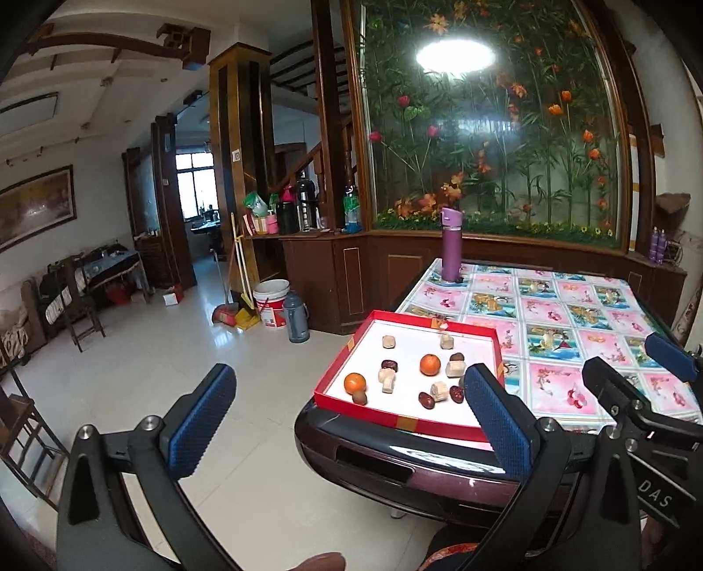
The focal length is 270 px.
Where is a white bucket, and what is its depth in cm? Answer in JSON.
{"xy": [269, 294], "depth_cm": 198.3}
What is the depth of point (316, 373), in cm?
156.5
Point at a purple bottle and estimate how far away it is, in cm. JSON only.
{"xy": [452, 217], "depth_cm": 71.1}
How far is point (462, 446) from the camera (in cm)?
26.2
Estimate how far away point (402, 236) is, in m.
1.620
